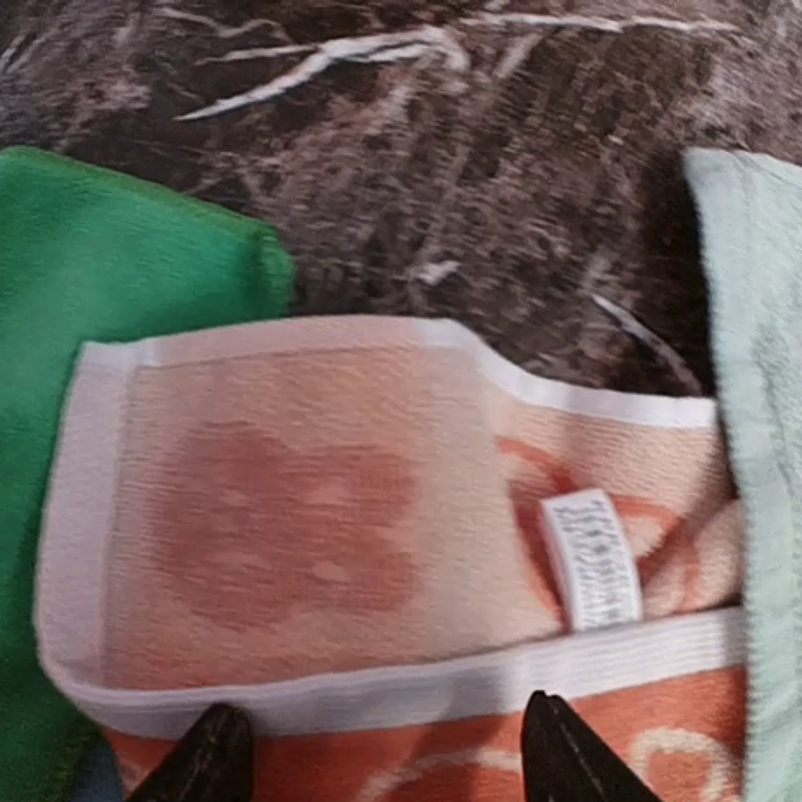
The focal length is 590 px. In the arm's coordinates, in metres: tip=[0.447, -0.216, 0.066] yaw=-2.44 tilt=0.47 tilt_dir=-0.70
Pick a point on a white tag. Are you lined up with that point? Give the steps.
White tag: at (588, 547)
Going straight down, the gripper lands at: (389, 718)
Offset right in the image ≈ 0.039 m
Offset up in the image ≈ 0.027 m
Image right, in the arm's axes = (cos(yaw), sin(yaw)) = (cos(-2.44), sin(-2.44)) = (-0.764, -0.645)
Image up, in the arm's axes = (-sin(yaw), cos(yaw)) = (0.645, -0.764)
Move = offset right × image right + offset up × image up = 0.039 × (-0.764, -0.645) + 0.027 × (0.645, -0.764) = (-0.012, -0.046) m
Goal = tip + move = (0.447, -0.216) + (-0.012, -0.046) = (0.435, -0.262) m
Distance to move = √((-0.012)² + (-0.046)²) = 0.048 m
Lined up (within 0.02 m)? 0.048 ≥ 0.02, so no
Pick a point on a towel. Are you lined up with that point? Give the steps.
Towel: at (302, 530)
Going straight down, the gripper lands at: (389, 718)
Offset right in the image ≈ -0.016 m
Offset up in the image ≈ 0.033 m
Image right, in the arm's axes = (cos(yaw), sin(yaw)) = (cos(-2.44), sin(-2.44)) = (-0.764, -0.645)
Image up, in the arm's axes = (-sin(yaw), cos(yaw)) = (0.645, -0.764)
Move = offset right × image right + offset up × image up = -0.016 × (-0.764, -0.645) + 0.033 × (0.645, -0.764) = (0.034, -0.015) m
Goal = tip + move = (0.447, -0.216) + (0.034, -0.015) = (0.481, -0.231) m
Distance to move = √(0.034² + (-0.015)²) = 0.037 m
Lined up (within 0.02 m)? 0.037 ≥ 0.02, so no
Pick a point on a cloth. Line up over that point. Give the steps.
Cloth: at (56, 254)
Going straight down, the gripper lands at: (389, 718)
Offset right in the image ≈ -0.092 m
Offset up in the image ≈ 0.102 m
Image right, in the arm's axes = (cos(yaw), sin(yaw)) = (cos(-2.44), sin(-2.44)) = (-0.764, -0.645)
Image up, in the arm's axes = (-sin(yaw), cos(yaw)) = (0.645, -0.764)
Move = offset right × image right + offset up × image up = -0.092 × (-0.764, -0.645) + 0.102 × (0.645, -0.764) = (0.136, -0.019) m
Goal = tip + move = (0.447, -0.216) + (0.136, -0.019) = (0.583, -0.235) m
Distance to move = √(0.136² + (-0.019)²) = 0.137 m
Lined up already (within 0.02 m)? 0.137 ≥ 0.02, so no
